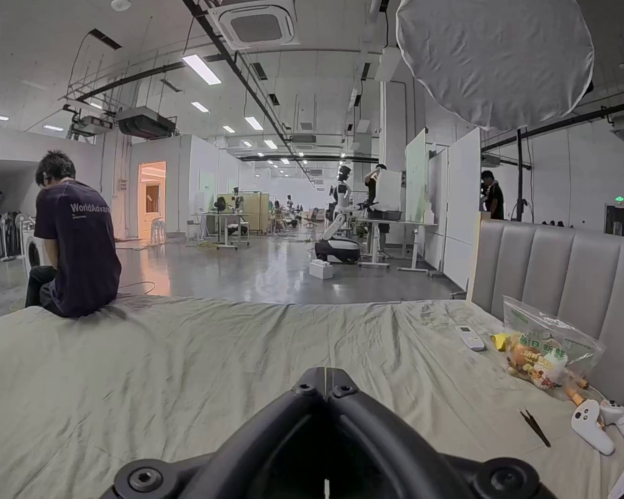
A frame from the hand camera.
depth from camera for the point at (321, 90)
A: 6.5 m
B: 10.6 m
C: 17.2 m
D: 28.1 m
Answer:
A
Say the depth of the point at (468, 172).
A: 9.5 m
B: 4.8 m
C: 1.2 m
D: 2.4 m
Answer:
D
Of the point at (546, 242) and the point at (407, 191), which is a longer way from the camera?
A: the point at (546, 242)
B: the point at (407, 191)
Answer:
B
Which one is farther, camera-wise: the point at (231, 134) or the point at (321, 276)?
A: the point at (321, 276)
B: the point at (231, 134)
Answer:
B
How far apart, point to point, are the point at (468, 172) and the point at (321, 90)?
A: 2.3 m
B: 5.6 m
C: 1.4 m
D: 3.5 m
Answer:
B
